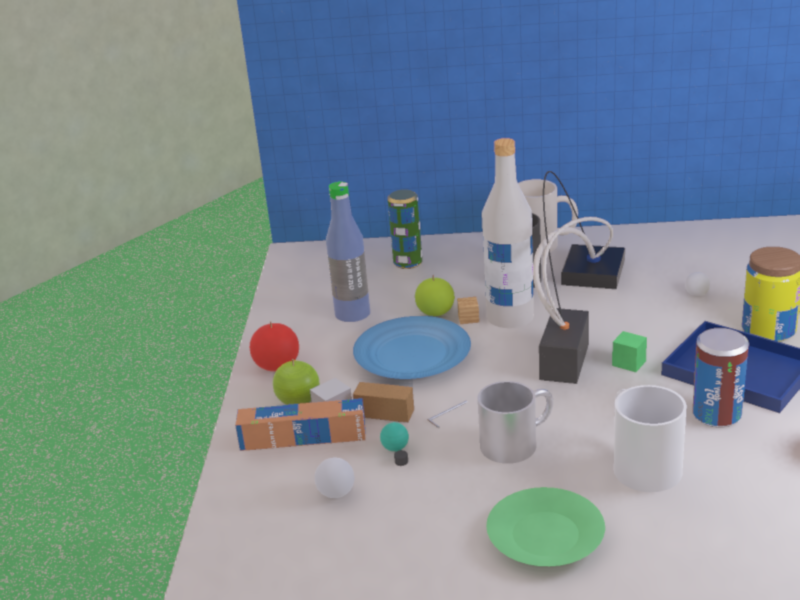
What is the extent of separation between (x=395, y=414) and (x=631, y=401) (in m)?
0.336

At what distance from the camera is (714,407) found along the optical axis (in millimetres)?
1500

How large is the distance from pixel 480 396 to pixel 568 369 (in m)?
0.194

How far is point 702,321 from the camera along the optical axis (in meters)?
1.758

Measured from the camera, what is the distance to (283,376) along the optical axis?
1.608 metres

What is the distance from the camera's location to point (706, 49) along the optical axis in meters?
1.987

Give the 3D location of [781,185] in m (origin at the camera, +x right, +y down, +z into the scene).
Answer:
(0.718, -0.216, 2.110)

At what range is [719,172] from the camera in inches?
82.73

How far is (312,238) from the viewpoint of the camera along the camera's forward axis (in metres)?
2.199

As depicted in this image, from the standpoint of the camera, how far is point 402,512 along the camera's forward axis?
141.6cm

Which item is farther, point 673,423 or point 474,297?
point 474,297

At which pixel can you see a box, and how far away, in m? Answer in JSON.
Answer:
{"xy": [300, 424], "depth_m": 1.536}

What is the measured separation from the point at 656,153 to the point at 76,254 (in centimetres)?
238.0

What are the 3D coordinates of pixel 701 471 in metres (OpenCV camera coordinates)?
(0.387, 0.220, 1.441)

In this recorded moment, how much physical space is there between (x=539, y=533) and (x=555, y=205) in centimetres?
76.8

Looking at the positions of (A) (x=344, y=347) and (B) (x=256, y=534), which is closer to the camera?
(B) (x=256, y=534)

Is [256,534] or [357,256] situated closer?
[256,534]

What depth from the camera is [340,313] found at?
72.38 inches
